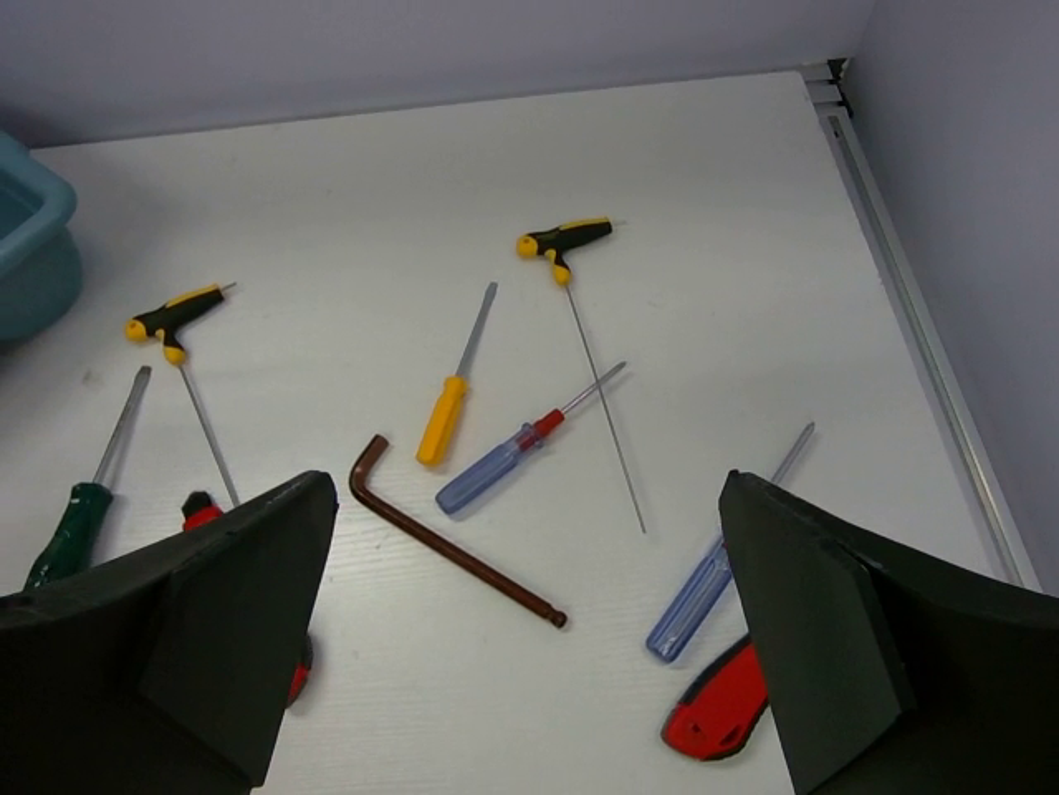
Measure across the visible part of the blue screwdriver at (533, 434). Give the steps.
Physical size ≈ 16.2 cm
Opposite edges: (440, 507), (626, 363)
Size in pixels = sqrt((626 - 440)^2 + (507 - 363)^2) = 235 px
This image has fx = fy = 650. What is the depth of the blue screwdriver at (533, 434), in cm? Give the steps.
Depth = focal length * physical size / size in pixels = 650 * 16.2 / 235 = 44.8 cm
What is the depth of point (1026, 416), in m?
0.426
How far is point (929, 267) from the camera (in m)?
0.512
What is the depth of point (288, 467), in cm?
45.3
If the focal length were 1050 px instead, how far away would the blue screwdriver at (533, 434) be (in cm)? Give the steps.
Depth = focal length * physical size / size in pixels = 1050 * 16.2 / 235 = 72.4 cm
